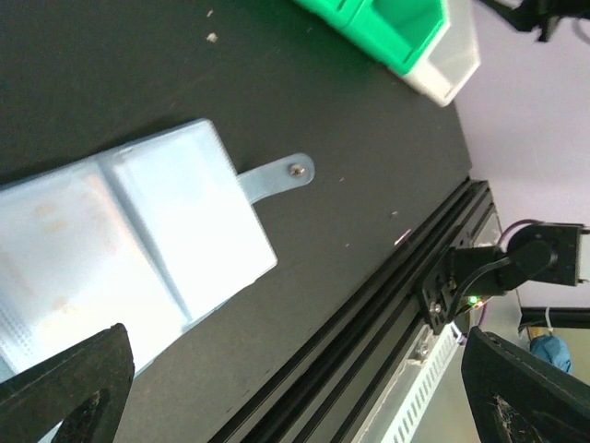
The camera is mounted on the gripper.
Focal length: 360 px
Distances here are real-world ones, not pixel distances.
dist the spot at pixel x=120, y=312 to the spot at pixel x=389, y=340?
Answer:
26.7 cm
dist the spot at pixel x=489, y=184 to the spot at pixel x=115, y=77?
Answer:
69.0 cm
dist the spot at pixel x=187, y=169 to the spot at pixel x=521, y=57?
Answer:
64.1 cm
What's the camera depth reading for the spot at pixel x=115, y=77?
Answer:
19.3 cm
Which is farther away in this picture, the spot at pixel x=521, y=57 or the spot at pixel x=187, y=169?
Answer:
The spot at pixel x=521, y=57
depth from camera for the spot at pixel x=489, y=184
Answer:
69.7 cm
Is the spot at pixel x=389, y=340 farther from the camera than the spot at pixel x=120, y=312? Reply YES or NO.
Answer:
YES
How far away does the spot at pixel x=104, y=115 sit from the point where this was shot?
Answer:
18.6 cm
